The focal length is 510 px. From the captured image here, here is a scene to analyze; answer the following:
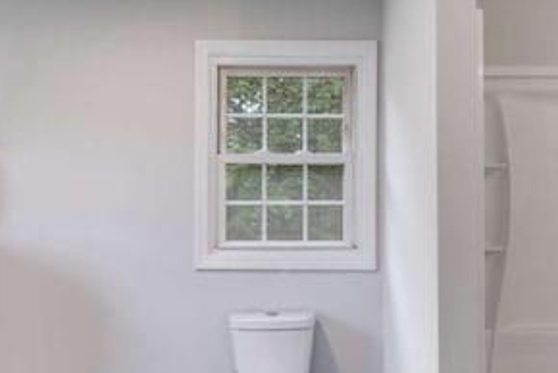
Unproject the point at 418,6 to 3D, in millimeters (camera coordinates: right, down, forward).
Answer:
(463, -598, 1704)

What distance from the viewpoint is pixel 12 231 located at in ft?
7.33

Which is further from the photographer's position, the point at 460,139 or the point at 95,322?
the point at 95,322

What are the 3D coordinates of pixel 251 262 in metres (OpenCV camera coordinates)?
(-0.13, 0.34, 2.29)

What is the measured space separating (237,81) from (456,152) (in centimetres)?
121

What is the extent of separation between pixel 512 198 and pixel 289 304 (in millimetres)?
1109

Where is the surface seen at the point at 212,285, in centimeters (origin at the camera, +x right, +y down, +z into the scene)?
(-30, 45, 229)

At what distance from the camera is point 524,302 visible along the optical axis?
231 centimetres

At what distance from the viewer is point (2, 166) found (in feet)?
7.31

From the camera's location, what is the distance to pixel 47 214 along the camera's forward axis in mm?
2243

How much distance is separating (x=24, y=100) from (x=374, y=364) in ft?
6.44

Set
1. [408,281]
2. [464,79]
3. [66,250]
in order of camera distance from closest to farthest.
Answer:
[464,79] < [408,281] < [66,250]

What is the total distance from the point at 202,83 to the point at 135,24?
0.40 m

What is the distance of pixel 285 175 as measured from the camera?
2404 mm

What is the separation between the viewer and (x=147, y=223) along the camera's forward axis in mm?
2271

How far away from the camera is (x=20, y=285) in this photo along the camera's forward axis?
7.33ft

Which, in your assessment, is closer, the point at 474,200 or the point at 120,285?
the point at 474,200

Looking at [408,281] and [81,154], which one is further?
[81,154]

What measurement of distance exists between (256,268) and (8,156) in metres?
1.21

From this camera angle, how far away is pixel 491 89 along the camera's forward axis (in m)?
2.31

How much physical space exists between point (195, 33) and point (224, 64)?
188mm

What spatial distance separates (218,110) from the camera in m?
2.33

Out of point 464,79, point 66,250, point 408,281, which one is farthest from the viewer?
point 66,250
